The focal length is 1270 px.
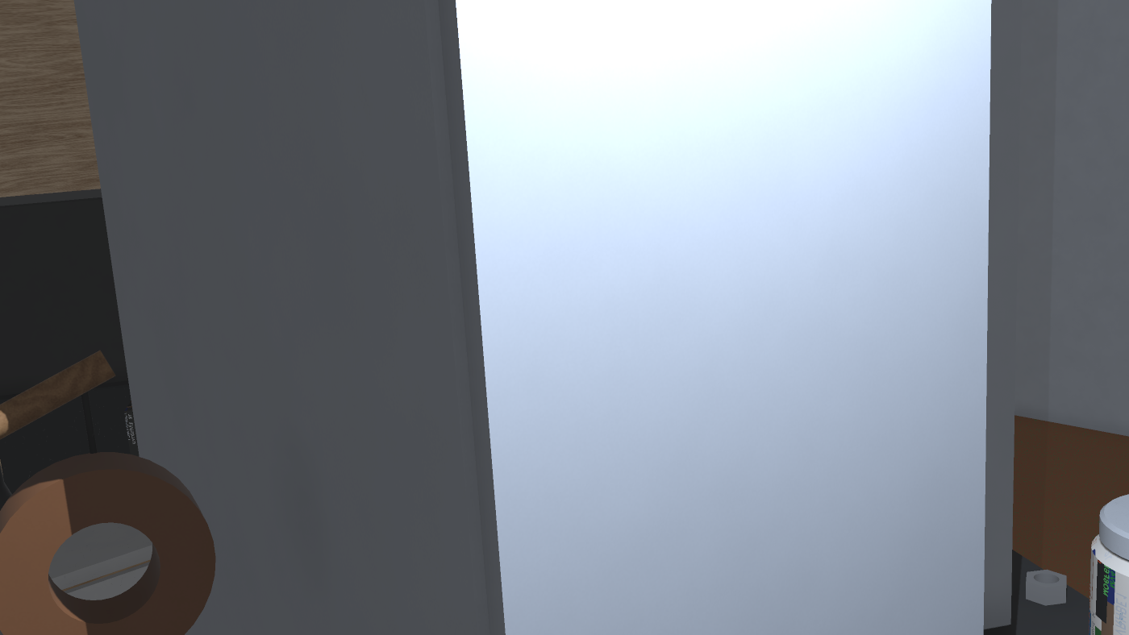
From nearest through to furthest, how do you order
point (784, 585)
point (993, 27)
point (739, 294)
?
point (739, 294)
point (784, 585)
point (993, 27)

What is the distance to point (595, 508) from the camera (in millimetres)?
327

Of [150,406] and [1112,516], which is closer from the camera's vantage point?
[150,406]

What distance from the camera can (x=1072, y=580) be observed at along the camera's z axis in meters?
2.580

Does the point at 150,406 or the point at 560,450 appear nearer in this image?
the point at 560,450

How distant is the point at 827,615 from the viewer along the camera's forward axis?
1.254 ft

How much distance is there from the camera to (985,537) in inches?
31.92

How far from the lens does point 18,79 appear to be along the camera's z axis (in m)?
3.194

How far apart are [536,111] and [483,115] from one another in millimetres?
14

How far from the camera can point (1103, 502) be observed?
2.967m

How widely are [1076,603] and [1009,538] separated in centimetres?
9.0

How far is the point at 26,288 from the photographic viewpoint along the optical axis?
8.869 feet

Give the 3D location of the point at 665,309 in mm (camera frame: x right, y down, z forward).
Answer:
(26, -2, 330)

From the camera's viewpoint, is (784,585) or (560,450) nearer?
(560,450)

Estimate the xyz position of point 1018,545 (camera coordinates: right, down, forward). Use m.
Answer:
(0.987, 0.497, 2.760)

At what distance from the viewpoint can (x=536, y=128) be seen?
0.985 feet

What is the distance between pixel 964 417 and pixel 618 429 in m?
0.136

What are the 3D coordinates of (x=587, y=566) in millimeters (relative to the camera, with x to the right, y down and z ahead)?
(6, 64, 329)

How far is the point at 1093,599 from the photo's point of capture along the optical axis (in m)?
0.661

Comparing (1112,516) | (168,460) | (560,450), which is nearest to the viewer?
(560,450)

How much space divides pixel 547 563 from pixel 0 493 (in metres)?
0.471

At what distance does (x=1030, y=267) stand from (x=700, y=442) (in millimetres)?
3407

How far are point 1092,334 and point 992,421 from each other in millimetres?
2864
